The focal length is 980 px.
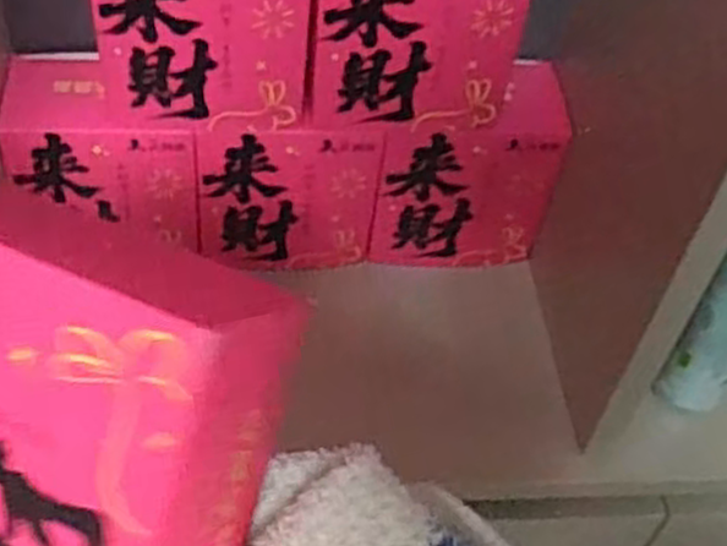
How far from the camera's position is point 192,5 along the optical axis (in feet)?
1.481

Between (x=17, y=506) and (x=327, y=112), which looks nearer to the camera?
(x=17, y=506)

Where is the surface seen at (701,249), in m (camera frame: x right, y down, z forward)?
(0.140, -0.010, 0.413)

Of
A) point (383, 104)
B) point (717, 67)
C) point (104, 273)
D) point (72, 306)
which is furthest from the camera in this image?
point (104, 273)

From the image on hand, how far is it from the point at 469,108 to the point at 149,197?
0.184 meters

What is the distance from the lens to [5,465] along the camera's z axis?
0.236 metres

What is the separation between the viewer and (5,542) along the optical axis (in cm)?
23.8

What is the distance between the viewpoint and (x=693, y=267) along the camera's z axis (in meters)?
0.423

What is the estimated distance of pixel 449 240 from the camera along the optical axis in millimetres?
599

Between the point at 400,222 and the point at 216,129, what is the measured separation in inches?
5.24

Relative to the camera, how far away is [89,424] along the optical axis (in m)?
0.223

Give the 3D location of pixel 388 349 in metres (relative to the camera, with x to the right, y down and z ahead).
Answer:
(0.015, 0.046, 0.599)

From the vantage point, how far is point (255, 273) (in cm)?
59.7

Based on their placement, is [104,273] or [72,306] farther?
[104,273]

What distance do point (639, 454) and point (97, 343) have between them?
0.438 m

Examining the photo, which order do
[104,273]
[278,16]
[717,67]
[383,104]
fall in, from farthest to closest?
[104,273], [383,104], [278,16], [717,67]

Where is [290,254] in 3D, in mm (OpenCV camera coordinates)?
(-44, -12, 594)

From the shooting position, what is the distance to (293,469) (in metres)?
0.290

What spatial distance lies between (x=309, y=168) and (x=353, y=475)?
0.297 metres

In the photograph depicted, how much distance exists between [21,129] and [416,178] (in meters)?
0.219

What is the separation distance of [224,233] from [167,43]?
5.53 inches

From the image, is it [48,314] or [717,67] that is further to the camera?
[717,67]

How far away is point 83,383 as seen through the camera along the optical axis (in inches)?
8.82
